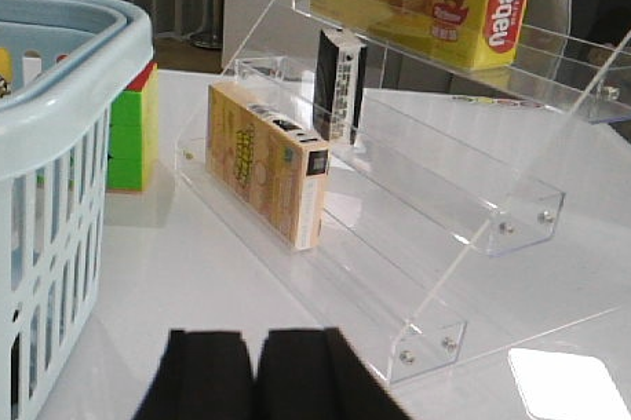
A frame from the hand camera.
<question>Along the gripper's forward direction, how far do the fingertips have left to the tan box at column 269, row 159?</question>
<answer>Approximately 0.381 m</answer>
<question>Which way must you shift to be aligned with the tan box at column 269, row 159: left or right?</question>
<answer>Right</answer>
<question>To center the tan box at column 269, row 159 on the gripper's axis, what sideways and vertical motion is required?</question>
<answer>0.014 m to the right / 0.078 m down</answer>
